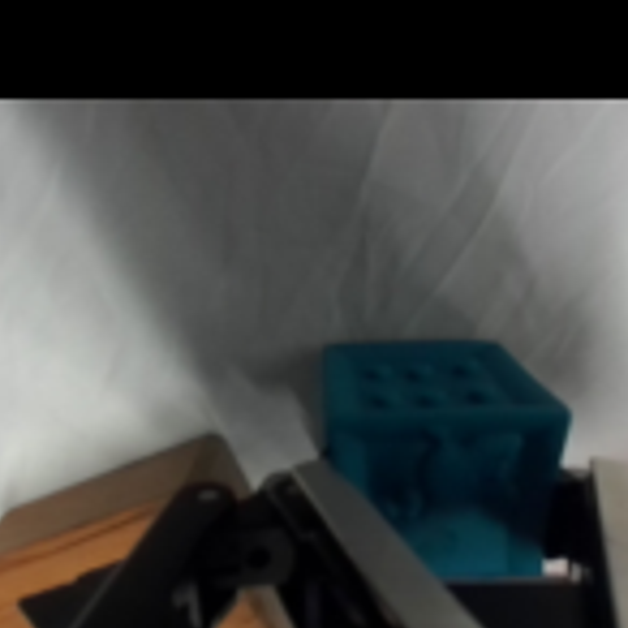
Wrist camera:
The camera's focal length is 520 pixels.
**What's the length of the vector from point (2, 251) to point (135, 496)?
A: 20.6 centimeters
B: 32.3 centimeters
C: 8.4 centimeters
D: 13.2 centimeters**
C

**depth from camera for point (243, 488)
A: 16.8 centimeters
B: 30.3 centimeters**
A

**How far is point (109, 286) from where the picture was taken?
A: 6.4 centimeters
B: 16.2 centimeters
C: 10.2 centimeters**
B

**Checking: how far is point (311, 221) from my camera right now?
A: 32.6 centimeters
B: 15.6 centimeters
C: 143.0 centimeters
D: 68.3 centimeters**
B

